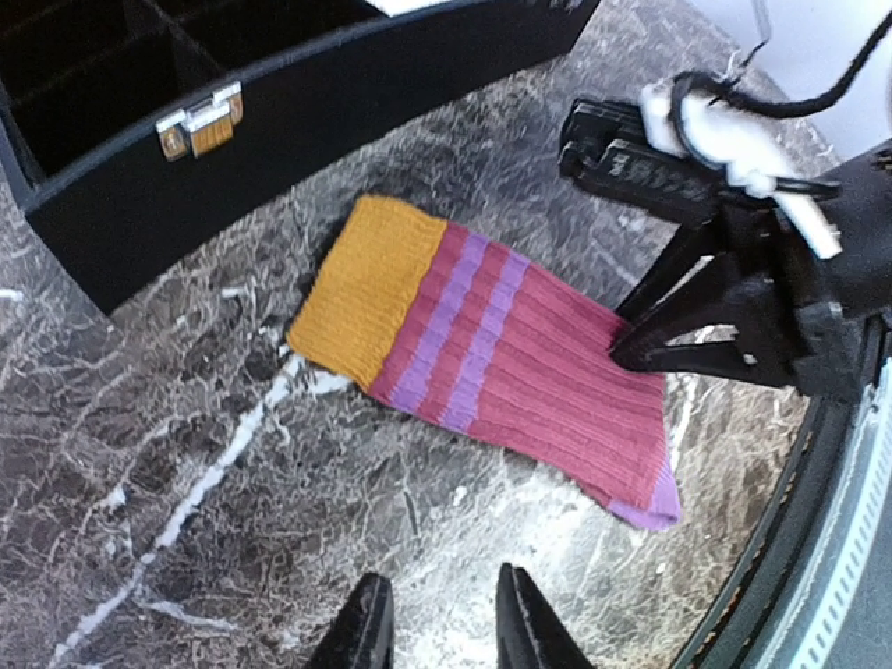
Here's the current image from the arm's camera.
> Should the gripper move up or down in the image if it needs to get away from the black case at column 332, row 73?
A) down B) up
A
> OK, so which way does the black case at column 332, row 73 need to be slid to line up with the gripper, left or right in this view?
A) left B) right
B
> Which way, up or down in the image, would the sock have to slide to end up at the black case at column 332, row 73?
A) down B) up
B
